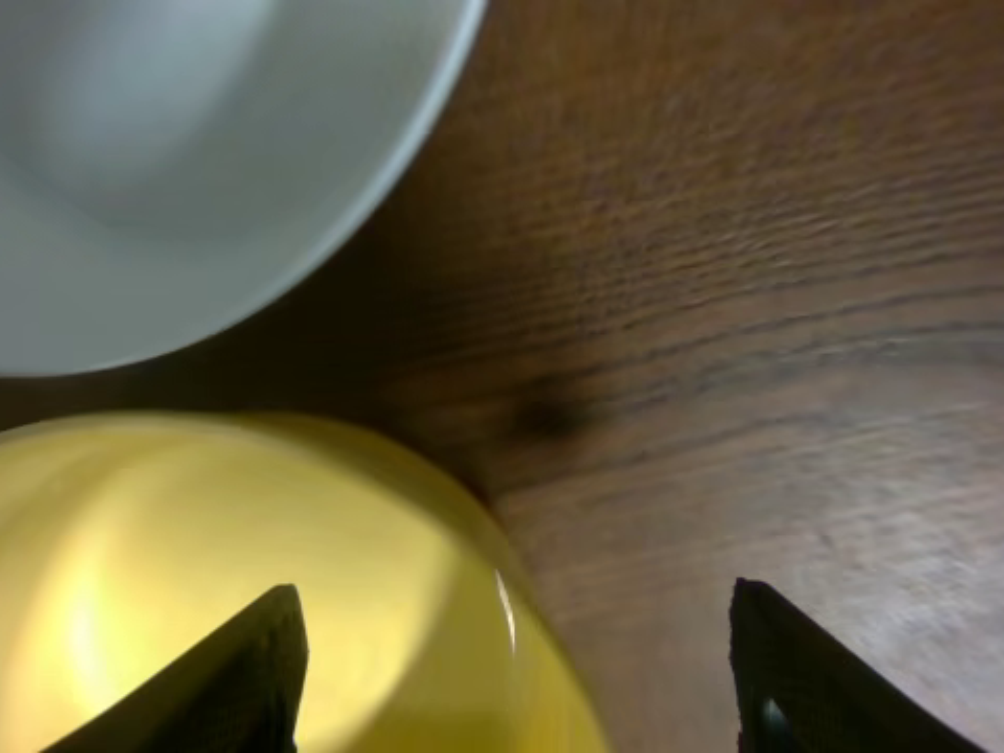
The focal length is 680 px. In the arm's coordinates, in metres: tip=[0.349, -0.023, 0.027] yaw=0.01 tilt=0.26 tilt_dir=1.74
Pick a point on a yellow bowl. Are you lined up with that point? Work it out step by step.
Yellow bowl: at (55, 557)
Where the gripper would land: (510, 522)
Offset right in the picture ≈ -0.087 m
Offset up in the picture ≈ -0.007 m
Picture right, in the arm's axes = (cos(yaw), sin(yaw)) = (cos(0.01), sin(0.01)) = (1.000, 0.010)
Picture up, in the arm's axes = (-sin(yaw), cos(yaw)) = (-0.010, 1.000)
Move = offset right * picture right + offset up * picture up = -0.087 * (1.000, 0.010) + (-0.007) * (-0.010, 1.000) = (-0.087, -0.008) m
Goal = tip + move = (0.349, -0.023) + (-0.087, -0.008) = (0.262, -0.031) m
Distance to move = sqrt((-0.087)^2 + (-0.008)^2) = 0.087 m
Lined up (within 0.02 m)? 0.087 >= 0.02, so no
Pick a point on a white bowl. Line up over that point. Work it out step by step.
White bowl: at (120, 157)
Where the gripper would land: (510, 522)
Offset right in the picture ≈ -0.071 m
Offset up in the picture ≈ 0.069 m
Picture right, in the arm's axes = (cos(yaw), sin(yaw)) = (cos(0.01), sin(0.01)) = (1.000, 0.010)
Picture up, in the arm's axes = (-sin(yaw), cos(yaw)) = (-0.010, 1.000)
Move = offset right * picture right + offset up * picture up = -0.071 * (1.000, 0.010) + 0.069 * (-0.010, 1.000) = (-0.072, 0.068) m
Goal = tip + move = (0.349, -0.023) + (-0.072, 0.068) = (0.277, 0.045) m
Distance to move = sqrt((-0.072)^2 + 0.068^2) = 0.099 m
Lined up before moving (within 0.02 m)? 0.099 >= 0.02, so no
